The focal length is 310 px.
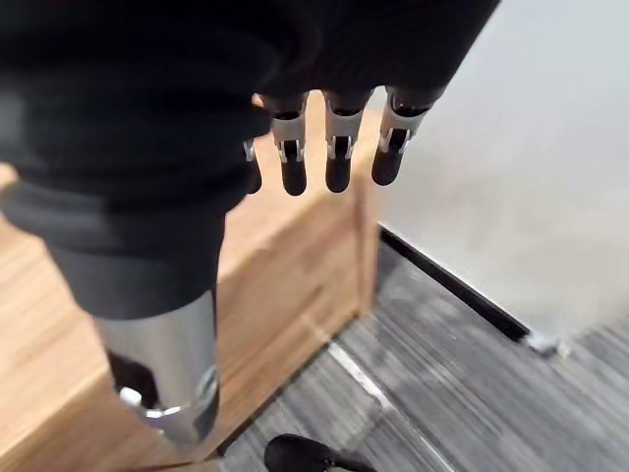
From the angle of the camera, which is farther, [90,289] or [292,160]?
[292,160]

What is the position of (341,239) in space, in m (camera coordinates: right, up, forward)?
(0.045, 0.012, 0.337)

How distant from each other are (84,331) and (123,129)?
18.5 centimetres

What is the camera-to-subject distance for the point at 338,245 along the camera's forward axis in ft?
1.113

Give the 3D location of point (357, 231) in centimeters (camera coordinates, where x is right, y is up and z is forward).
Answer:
(6.5, 2.2, 35.1)

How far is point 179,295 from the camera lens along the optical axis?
7.0 cm

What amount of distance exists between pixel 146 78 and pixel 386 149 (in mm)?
118

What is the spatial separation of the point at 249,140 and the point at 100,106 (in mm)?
26

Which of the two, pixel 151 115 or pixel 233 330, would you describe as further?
pixel 233 330

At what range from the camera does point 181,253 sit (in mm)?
63

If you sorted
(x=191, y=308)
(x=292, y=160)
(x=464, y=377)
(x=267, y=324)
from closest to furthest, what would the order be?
(x=191, y=308)
(x=292, y=160)
(x=267, y=324)
(x=464, y=377)

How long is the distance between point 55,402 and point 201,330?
0.511ft

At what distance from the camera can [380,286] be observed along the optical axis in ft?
2.026

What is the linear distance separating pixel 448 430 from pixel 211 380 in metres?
0.545

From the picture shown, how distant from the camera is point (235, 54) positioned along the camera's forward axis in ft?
0.158

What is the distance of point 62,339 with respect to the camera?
180mm

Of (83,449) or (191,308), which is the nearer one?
(191,308)

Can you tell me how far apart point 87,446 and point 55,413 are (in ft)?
0.199

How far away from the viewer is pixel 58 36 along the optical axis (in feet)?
0.123

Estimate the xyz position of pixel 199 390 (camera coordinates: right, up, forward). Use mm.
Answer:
(-31, -43, 95)

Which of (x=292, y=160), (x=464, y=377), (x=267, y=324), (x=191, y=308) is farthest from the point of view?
(x=464, y=377)

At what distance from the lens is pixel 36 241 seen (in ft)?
0.659

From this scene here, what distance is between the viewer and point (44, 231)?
0.053 meters
